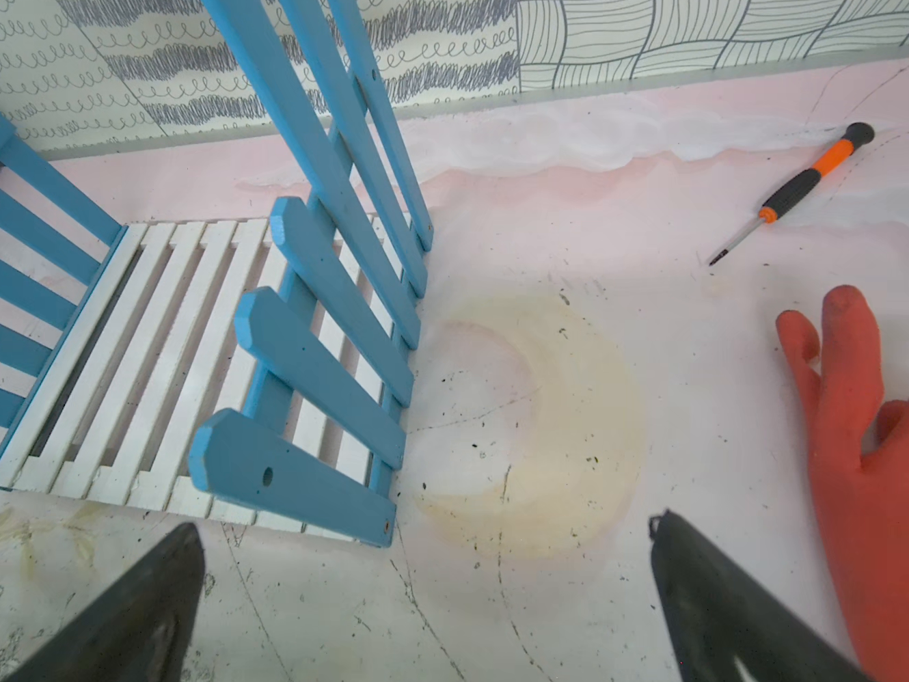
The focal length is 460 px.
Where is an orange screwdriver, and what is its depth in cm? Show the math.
Location: (858, 136)
Endpoints: (708, 262), (869, 125)
Size in the image = √((869 - 708)² + (262 - 125)²) = 211 px
Physical size ≈ 13.8 cm
Depth = focal length × physical size / size in the image = 460 × 13.8 / 211 = 30.1 cm
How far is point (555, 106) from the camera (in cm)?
39.3
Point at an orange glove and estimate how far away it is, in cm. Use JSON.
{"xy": [903, 501], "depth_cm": 19.3}
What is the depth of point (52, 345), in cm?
38.6
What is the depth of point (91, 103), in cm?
51.1
